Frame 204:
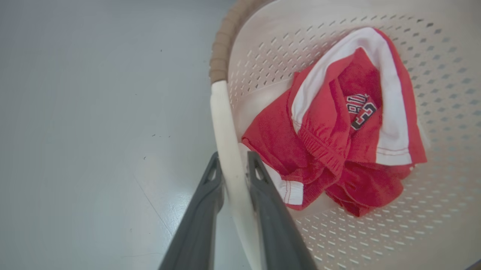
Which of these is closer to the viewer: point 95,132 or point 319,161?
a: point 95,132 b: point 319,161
b

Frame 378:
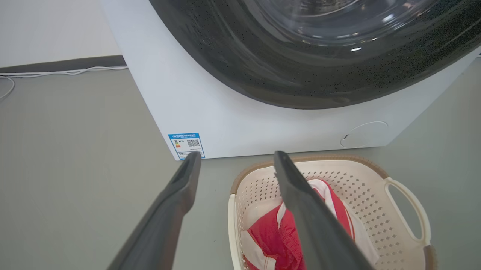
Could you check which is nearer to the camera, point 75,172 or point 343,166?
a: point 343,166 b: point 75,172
a

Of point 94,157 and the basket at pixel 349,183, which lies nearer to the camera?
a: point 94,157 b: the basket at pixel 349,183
b

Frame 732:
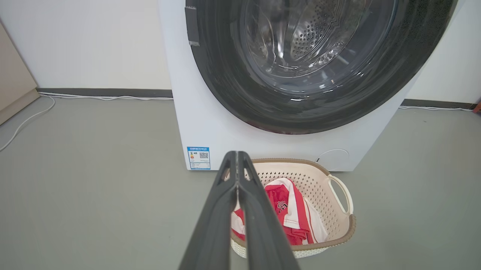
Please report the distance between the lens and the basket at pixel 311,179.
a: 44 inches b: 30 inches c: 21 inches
c

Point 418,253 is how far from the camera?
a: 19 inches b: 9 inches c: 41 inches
a

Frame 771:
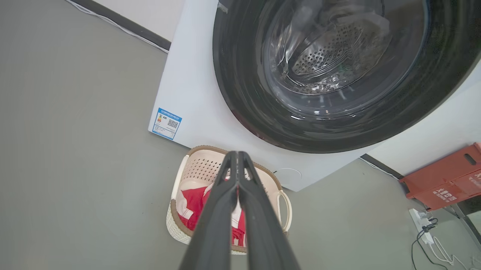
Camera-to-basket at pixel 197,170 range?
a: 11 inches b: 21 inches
b

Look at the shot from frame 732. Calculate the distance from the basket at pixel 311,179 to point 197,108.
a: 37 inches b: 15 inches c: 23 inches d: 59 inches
b

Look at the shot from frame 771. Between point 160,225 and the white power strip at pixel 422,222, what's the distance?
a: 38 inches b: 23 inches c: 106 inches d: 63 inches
d

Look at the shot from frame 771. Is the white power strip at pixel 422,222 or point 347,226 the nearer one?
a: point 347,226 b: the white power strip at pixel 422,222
a

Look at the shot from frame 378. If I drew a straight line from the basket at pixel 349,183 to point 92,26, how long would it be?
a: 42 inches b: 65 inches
a

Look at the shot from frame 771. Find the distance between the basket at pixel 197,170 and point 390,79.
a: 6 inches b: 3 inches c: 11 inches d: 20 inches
d

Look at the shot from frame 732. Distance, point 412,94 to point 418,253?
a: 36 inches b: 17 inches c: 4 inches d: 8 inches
a

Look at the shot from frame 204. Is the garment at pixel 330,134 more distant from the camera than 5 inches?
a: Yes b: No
a

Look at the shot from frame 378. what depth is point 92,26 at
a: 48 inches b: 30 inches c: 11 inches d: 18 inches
b

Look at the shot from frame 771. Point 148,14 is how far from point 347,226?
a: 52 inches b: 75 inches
a

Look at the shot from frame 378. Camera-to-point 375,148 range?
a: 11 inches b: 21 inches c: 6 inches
b

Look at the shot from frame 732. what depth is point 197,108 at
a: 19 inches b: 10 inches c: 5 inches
a

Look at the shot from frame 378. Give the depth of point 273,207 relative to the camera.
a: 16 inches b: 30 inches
a

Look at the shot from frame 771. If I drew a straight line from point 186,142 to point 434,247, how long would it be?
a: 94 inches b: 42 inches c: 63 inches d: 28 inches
c

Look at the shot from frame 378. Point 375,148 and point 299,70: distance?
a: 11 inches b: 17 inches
b

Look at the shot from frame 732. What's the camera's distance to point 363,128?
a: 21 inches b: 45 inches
a

